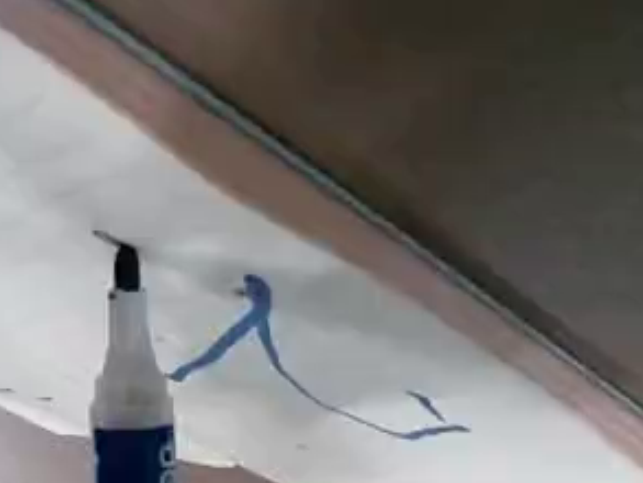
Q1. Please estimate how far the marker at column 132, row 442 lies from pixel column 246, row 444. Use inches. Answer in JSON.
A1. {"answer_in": 4.5}

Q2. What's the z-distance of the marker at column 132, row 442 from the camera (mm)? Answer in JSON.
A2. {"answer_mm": 127}

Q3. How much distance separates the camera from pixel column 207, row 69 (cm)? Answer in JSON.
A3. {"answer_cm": 10.2}

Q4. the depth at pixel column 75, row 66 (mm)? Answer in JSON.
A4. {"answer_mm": 99}

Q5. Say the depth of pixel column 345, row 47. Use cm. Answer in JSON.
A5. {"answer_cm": 9.3}

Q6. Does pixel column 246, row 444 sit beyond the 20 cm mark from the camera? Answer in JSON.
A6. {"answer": true}

